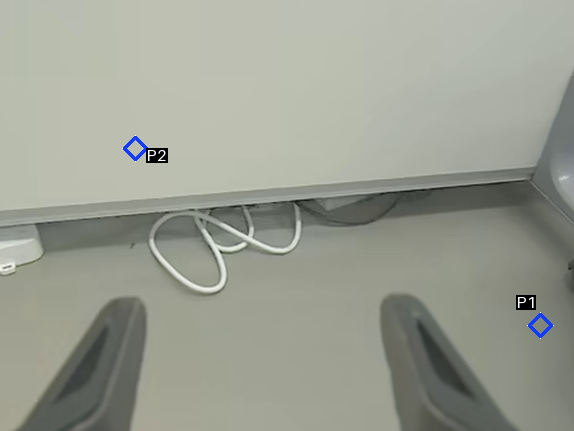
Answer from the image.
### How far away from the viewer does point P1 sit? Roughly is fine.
718 millimeters

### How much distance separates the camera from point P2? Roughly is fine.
689 millimeters

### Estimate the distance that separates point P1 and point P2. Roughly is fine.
507 millimeters

